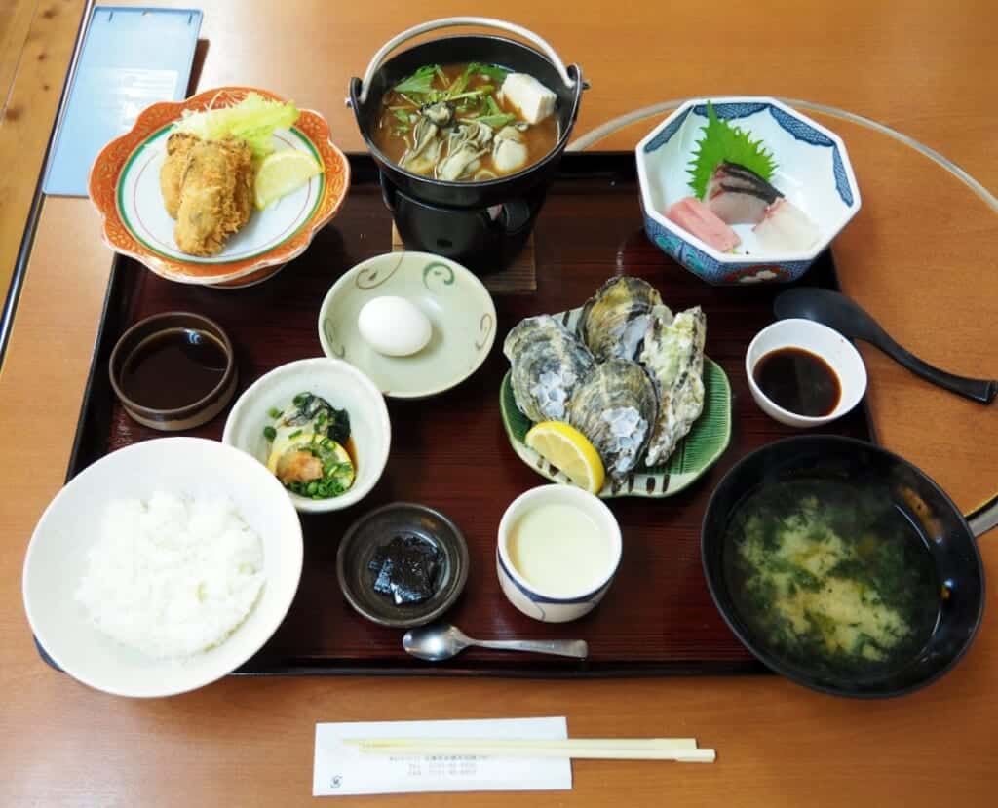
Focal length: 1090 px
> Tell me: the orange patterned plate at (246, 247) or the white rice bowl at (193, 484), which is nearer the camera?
white rice bowl
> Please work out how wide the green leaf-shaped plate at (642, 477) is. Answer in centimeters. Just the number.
13.4
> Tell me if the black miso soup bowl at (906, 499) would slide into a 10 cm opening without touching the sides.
no
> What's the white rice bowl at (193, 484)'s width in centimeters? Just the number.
15.2
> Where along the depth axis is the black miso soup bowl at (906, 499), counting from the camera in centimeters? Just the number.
61.7
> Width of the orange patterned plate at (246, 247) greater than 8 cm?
yes
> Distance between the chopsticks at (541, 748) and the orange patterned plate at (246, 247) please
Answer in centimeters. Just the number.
37.3
